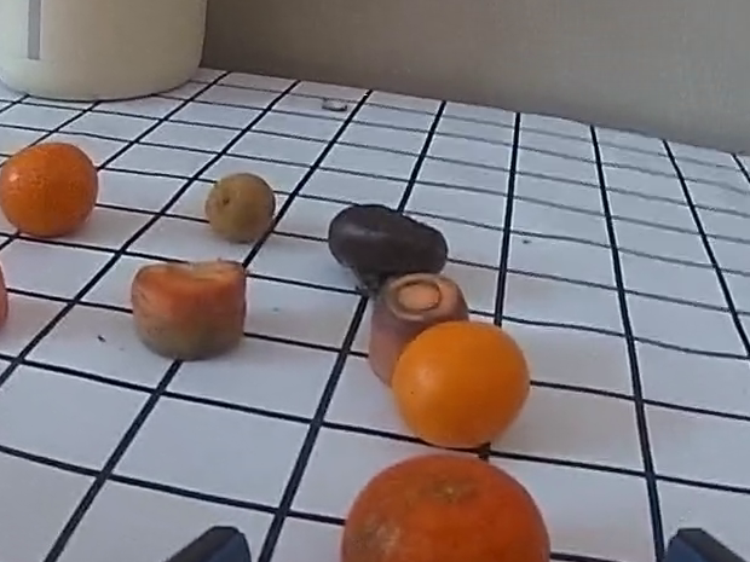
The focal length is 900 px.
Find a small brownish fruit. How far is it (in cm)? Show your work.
Location: (238, 208)
Endpoints: (240, 172), (240, 245)
Apparent span = 245 - 172 = 73 px
Actual span ≈ 2.9 cm
Distance = focal length × actual span / apparent span = 900 × 2.9 / 73 = 35.8 cm
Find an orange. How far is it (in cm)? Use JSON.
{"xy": [460, 381], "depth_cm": 24.0}
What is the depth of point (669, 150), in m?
0.553
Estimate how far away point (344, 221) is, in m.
0.321
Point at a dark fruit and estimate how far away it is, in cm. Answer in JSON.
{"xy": [382, 242], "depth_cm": 31.5}
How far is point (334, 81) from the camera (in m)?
0.594
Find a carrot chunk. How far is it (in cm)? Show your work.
Location: (190, 310)
Endpoints: (188, 262), (188, 360)
Apparent span = 360 - 262 = 98 px
Actual span ≈ 3.0 cm
Distance = focal length × actual span / apparent span = 900 × 3.0 / 98 = 27.6 cm
